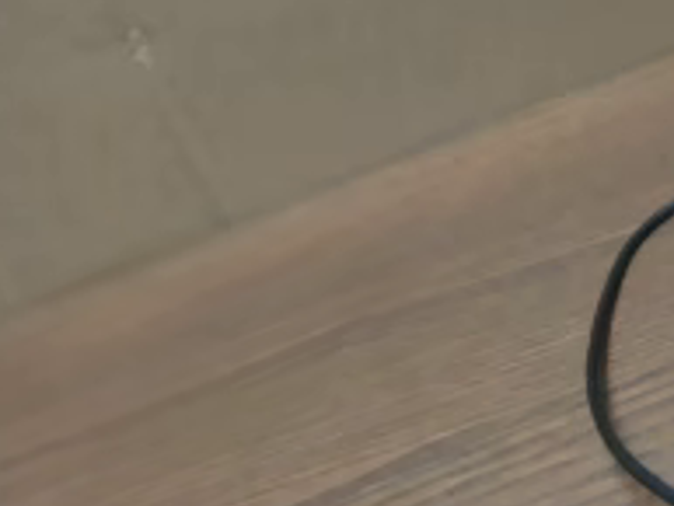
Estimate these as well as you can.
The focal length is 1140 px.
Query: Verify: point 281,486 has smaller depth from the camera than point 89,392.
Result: Yep
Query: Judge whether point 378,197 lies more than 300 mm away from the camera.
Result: Yep
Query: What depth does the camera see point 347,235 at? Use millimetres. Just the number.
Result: 592
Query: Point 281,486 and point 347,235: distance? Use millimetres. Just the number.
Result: 182
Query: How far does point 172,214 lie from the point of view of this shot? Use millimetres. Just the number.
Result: 674
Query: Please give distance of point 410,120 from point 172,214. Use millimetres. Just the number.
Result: 151
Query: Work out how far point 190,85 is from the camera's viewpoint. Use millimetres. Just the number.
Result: 636
